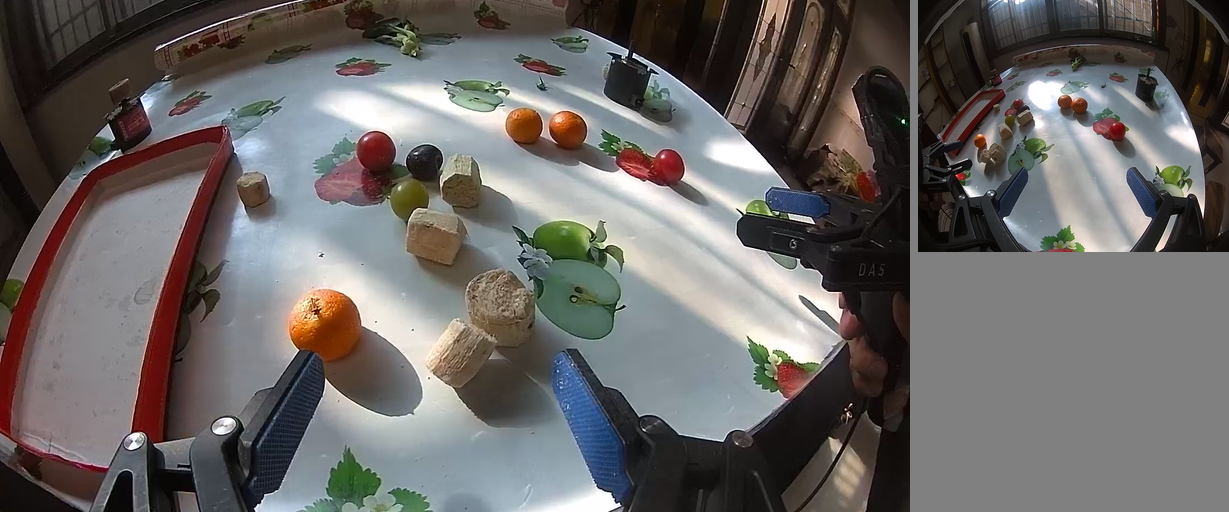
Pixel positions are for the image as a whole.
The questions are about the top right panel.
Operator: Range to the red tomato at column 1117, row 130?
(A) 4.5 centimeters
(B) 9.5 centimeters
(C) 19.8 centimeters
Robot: (C)
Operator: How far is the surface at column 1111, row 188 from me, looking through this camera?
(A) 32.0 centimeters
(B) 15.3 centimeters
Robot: (B)
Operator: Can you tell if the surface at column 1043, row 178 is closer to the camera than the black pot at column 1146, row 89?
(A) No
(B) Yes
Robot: (B)
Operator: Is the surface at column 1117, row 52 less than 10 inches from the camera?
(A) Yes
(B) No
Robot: (B)
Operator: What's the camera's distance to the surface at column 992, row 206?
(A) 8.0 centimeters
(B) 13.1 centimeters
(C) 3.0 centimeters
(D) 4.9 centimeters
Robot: (D)
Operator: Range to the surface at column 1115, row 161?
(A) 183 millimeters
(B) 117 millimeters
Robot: (A)
